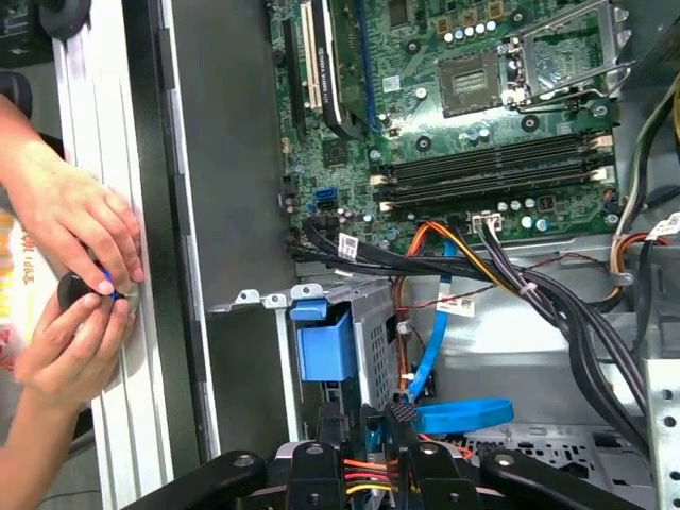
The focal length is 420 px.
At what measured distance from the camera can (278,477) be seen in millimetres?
109

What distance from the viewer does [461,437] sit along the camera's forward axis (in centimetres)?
31.3

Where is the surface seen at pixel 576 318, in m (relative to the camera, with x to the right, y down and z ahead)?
(0.128, 0.031, 0.225)

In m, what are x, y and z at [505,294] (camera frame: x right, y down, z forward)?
(0.128, 0.027, 0.321)

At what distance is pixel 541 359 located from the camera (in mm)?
312

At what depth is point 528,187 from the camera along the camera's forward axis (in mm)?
286

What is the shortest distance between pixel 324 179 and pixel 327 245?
0.284 ft

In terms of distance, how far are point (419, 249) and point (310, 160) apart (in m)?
0.128

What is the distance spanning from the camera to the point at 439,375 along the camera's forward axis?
1.113 feet

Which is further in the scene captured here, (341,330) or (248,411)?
(248,411)

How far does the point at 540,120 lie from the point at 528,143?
0.068 ft

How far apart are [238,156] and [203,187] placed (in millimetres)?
61

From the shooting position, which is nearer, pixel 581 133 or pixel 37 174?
pixel 581 133

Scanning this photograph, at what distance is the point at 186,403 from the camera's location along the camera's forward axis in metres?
0.214

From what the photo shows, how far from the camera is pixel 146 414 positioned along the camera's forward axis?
457 millimetres

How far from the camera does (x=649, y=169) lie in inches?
10.79

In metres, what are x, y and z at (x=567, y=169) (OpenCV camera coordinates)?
(0.154, -0.060, 0.279)

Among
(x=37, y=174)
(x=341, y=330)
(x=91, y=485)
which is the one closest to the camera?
(x=341, y=330)

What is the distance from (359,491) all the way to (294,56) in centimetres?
32.0

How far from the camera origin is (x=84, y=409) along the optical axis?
0.489 meters

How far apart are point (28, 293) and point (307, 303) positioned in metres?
0.593

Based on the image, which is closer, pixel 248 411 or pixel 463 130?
pixel 248 411

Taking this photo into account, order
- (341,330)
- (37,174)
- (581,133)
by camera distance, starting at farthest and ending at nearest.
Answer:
(37,174) > (581,133) > (341,330)
